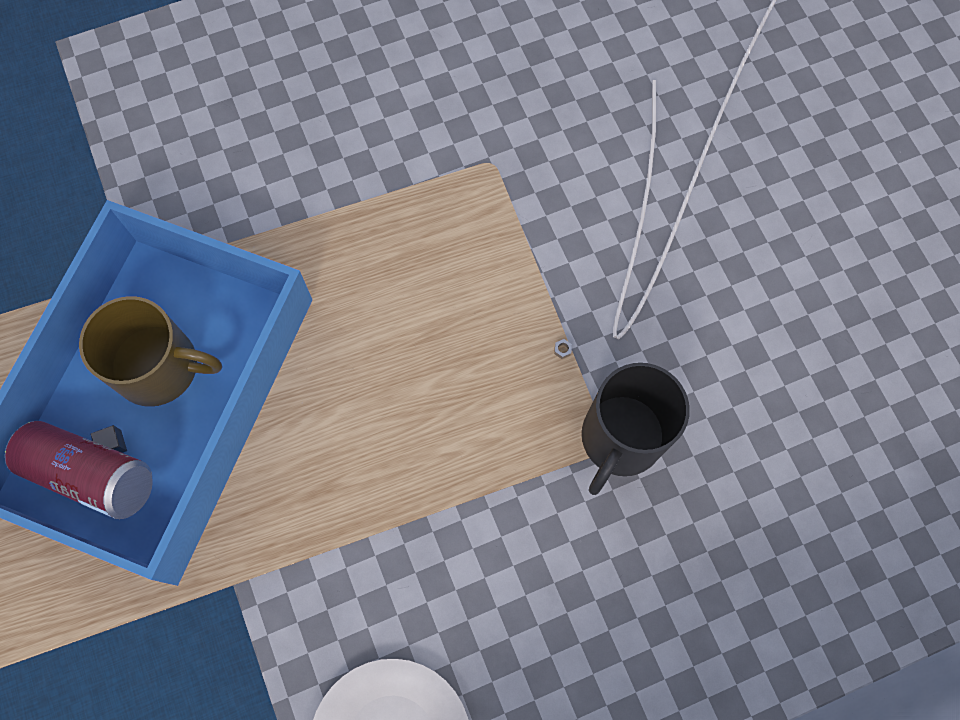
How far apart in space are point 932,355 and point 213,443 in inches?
27.48

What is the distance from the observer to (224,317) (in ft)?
3.014

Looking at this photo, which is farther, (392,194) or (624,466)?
(392,194)

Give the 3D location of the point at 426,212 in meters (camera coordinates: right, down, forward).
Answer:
(-0.056, -0.153, 0.959)

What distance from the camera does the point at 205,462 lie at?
2.631 ft

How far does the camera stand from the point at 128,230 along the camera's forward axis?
3.011 ft

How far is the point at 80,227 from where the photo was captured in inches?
68.13

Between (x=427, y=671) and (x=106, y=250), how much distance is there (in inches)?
19.69

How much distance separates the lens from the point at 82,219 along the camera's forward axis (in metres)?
1.735

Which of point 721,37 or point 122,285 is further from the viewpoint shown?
point 721,37

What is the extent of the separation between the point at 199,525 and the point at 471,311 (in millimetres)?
329

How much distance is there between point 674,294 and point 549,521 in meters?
0.265

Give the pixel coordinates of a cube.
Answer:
[110, 438]

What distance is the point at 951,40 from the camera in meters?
1.033

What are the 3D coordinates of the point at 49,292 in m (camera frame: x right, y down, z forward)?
(-0.788, -0.124, 1.691)

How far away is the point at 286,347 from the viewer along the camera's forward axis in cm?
90.1

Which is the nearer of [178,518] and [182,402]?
[178,518]

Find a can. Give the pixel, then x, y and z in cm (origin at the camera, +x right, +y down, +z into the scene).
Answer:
(79, 469), at (-34.3, 9.4, 79.1)

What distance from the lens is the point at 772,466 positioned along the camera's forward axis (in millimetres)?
885
